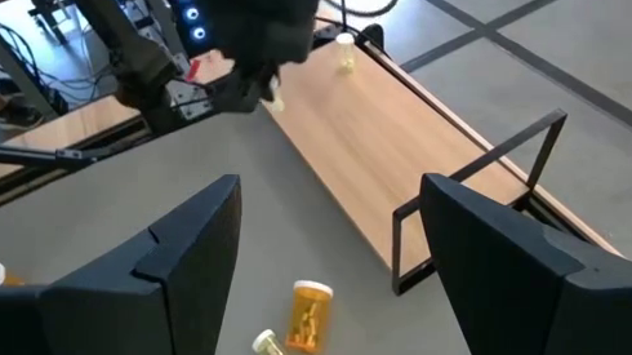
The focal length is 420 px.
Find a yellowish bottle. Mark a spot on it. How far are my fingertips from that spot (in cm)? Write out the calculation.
Where the fingertips would meet: at (342, 198), depth: about 10.9 cm
Yellowish bottle: at (312, 293), depth: about 46.8 cm
Ahead = object depth - fingertip depth = 46.8 - 10.9 = 35.9 cm
Right of the fingertips: about 0.2 cm
Down from the fingertips: about 16.7 cm
Straight-line distance = sqrt(ahead^2 + right^2 + down^2) = sqrt(35.9^2 + 0.2^2 + 16.7^2) = 39.6 cm
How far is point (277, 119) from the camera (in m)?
0.647
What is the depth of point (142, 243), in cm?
7.1
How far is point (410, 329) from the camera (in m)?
0.459
